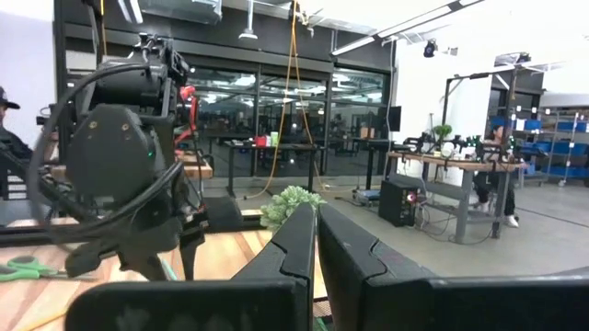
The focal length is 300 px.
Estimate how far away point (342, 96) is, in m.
5.339
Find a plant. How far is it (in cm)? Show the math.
Pixel: (295, 196)
Endpoints: (261, 220), (311, 193)
Size in pixels = sqrt((311 - 261)^2 + (220 - 193)^2) = 57 px
Actual size: about 11.7 cm
Distance from the camera = focal length * actual size / size in pixels = 300 * 11.7 / 57 = 61.6 cm
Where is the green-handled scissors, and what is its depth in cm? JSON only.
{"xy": [23, 268], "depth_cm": 50.5}
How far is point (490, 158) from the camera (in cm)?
309.3
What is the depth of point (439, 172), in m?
3.605
